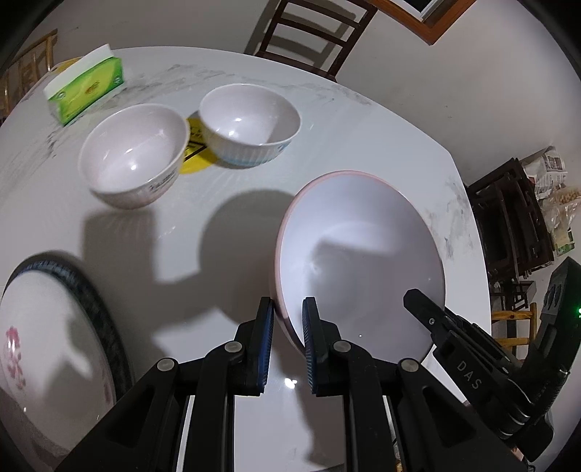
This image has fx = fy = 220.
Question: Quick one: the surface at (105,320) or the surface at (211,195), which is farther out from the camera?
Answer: surface at (211,195)

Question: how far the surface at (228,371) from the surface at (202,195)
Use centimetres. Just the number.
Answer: 19.7

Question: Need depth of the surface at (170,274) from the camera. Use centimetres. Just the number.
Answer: 18.6

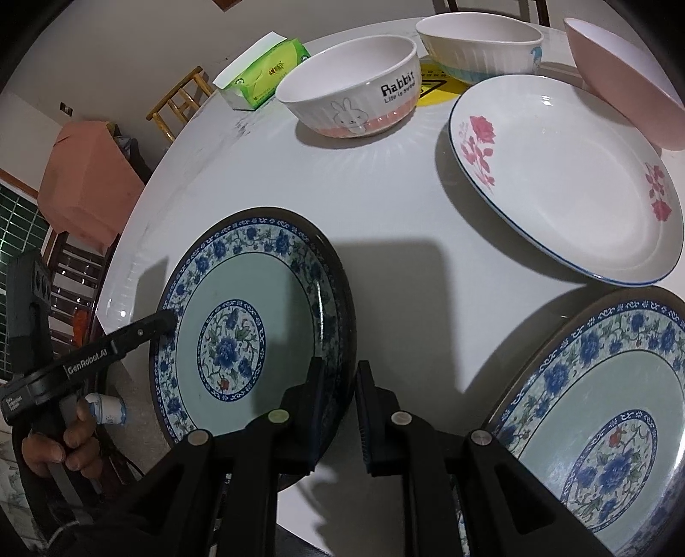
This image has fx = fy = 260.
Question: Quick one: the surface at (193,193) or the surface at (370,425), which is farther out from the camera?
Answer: surface at (193,193)

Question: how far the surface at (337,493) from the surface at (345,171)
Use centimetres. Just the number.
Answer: 21.2

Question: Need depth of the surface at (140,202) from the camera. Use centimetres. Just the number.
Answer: 43.5

